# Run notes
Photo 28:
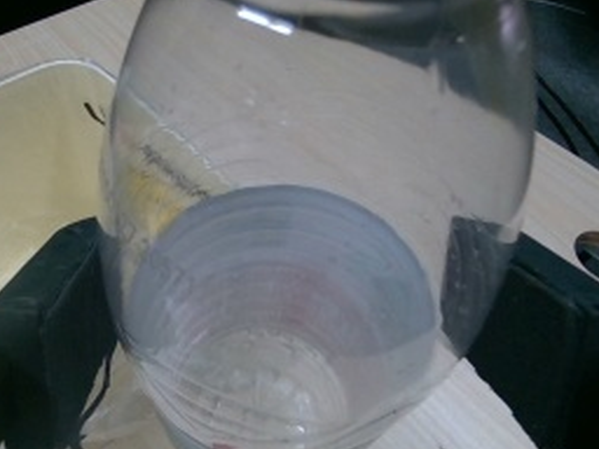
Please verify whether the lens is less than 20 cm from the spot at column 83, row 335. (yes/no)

Yes

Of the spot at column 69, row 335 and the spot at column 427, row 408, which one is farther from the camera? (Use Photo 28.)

The spot at column 427, row 408

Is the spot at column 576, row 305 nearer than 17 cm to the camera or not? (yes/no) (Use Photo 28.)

Yes

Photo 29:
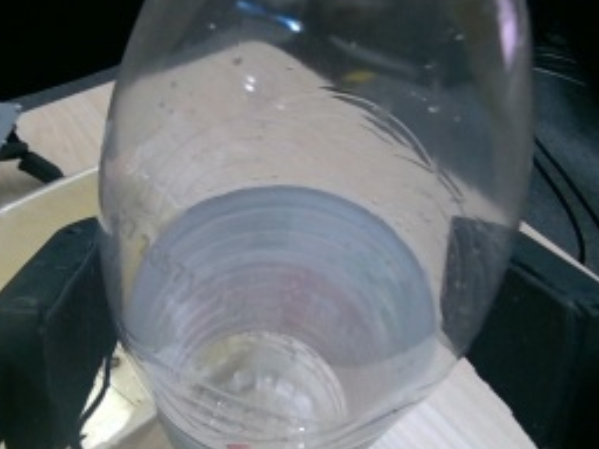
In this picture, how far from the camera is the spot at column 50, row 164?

47 cm

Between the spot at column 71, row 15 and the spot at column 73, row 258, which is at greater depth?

The spot at column 71, row 15

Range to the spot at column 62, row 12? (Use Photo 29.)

65 cm

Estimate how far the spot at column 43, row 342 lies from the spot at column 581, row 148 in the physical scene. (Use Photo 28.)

161 cm

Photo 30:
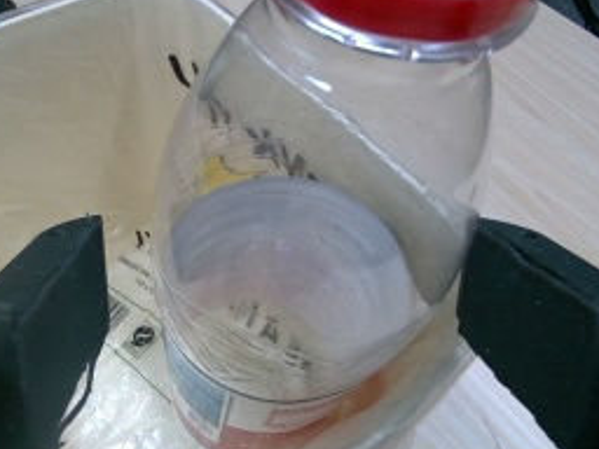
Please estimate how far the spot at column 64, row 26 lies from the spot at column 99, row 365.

15 cm

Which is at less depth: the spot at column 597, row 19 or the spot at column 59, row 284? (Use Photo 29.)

The spot at column 59, row 284

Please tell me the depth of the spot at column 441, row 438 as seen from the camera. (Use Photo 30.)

24 cm

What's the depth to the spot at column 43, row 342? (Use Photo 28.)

6 cm

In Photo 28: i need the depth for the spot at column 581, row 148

145 cm

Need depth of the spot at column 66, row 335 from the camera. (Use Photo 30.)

8 cm

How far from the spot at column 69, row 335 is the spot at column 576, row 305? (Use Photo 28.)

7 cm

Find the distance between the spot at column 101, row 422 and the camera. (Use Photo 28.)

22 cm

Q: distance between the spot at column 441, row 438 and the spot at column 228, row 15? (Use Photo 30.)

20 cm

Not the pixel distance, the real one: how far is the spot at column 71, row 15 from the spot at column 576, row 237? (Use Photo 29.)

135 cm

